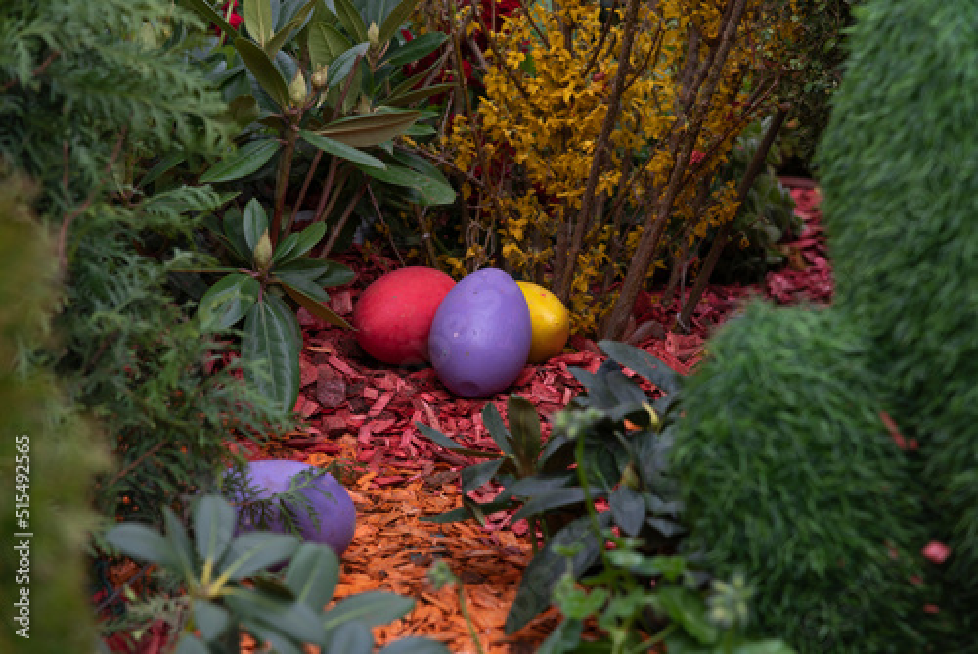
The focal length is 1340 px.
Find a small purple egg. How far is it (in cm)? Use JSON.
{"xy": [482, 335], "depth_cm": 181.9}
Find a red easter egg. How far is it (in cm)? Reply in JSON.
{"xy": [400, 314], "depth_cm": 190.6}
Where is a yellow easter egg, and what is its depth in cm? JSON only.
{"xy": [546, 322], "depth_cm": 193.3}
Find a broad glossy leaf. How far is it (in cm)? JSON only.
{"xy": [554, 568], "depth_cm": 132.0}
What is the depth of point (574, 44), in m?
1.922
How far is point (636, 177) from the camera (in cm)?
194.9
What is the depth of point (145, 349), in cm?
129.5
